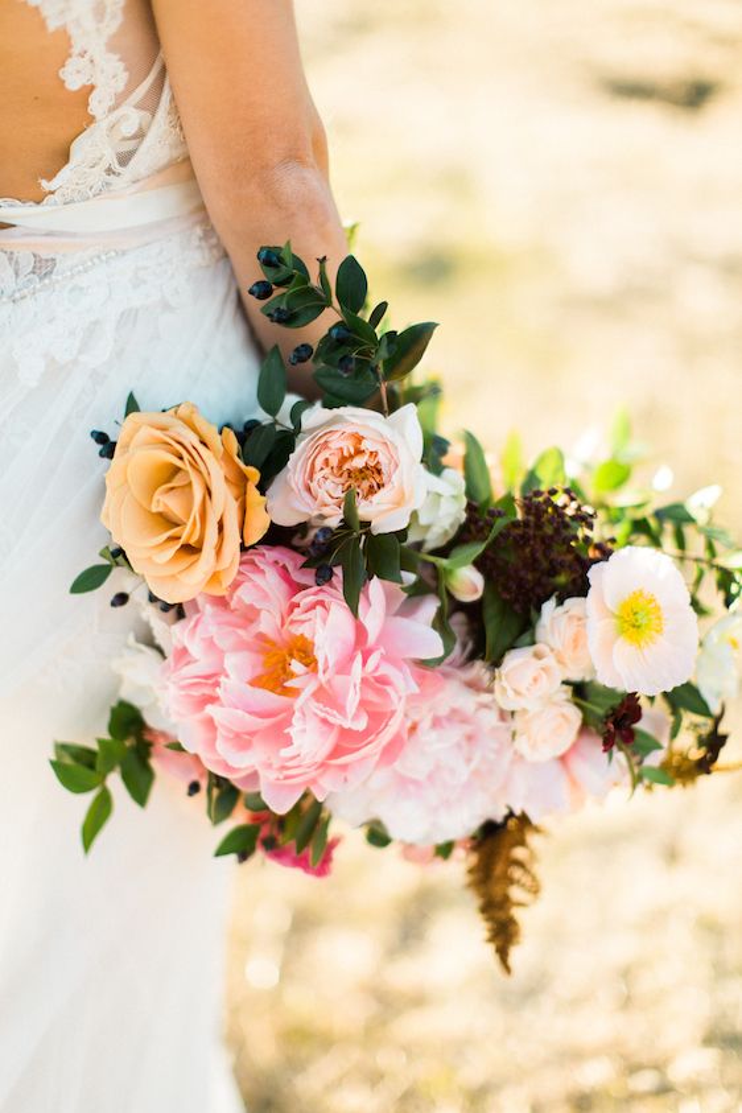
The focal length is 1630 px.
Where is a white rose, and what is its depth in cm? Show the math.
Pixel: (353, 468)
Opposite edges: (268, 491), (421, 450)
Apparent size = √((421 - 268)² + (491 - 450)²) = 158 px
Actual size ≈ 8.2 cm
Depth = focal length · actual size / apparent size = 1630 · 8.2 / 158 = 84.6 cm
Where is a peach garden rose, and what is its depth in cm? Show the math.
Pixel: (181, 503)
Opposite edges: (160, 413), (202, 590)
Apparent size = √((202 - 160)² + (590 - 413)²) = 182 px
Actual size ≈ 9.4 cm
Depth = focal length · actual size / apparent size = 1630 · 9.4 / 182 = 84.2 cm
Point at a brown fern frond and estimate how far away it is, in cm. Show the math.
Pixel: (505, 879)
Opposite edges: (506, 973), (508, 816)
Apparent size = √((508 - 506)² + (973 - 816)²) = 157 px
Actual size ≈ 9.6 cm
Depth = focal length · actual size / apparent size = 1630 · 9.6 / 157 = 99.7 cm
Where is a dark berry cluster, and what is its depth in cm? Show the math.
Pixel: (539, 548)
Opposite edges: (479, 568), (592, 531)
Apparent size = √((592 - 479)² + (568 - 531)²) = 119 px
Actual size ≈ 6.6 cm
Depth = focal length · actual size / apparent size = 1630 · 6.6 / 119 = 90.4 cm
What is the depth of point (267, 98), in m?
0.868
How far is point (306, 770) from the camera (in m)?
0.858
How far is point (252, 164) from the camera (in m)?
0.885
